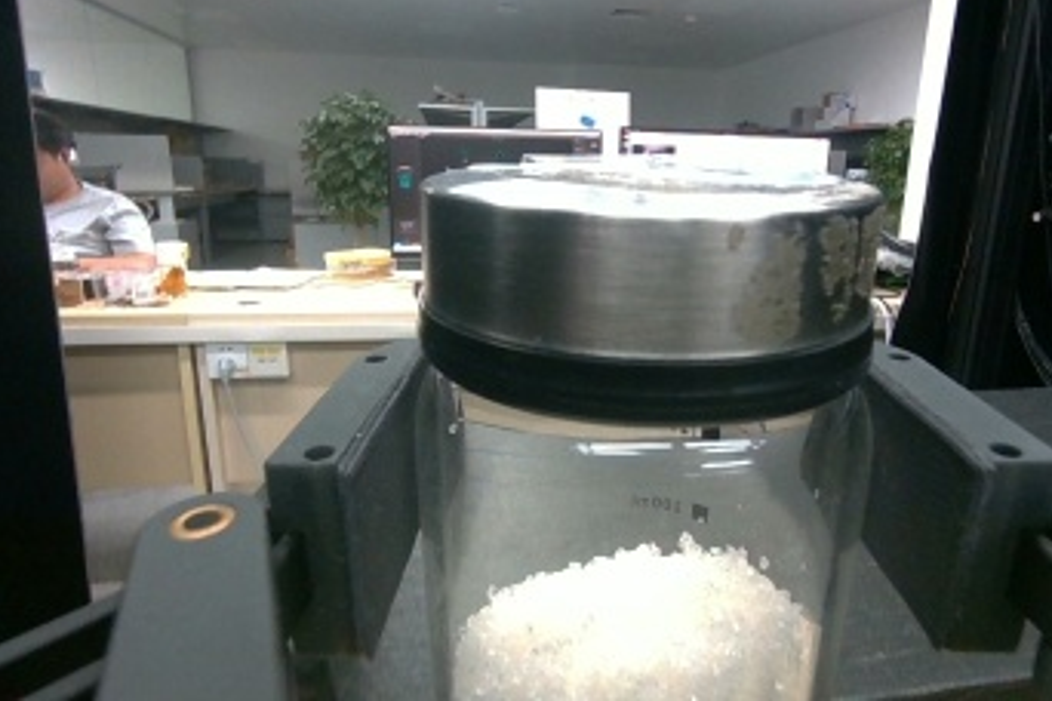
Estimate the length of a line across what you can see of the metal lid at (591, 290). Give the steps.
Physical span ≈ 4.9 cm
Edges: (426, 290), (868, 290)
Span in pixels = 868 − 426 = 442 px
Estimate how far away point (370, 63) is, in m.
4.922
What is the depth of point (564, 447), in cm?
7.0
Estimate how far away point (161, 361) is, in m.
1.378
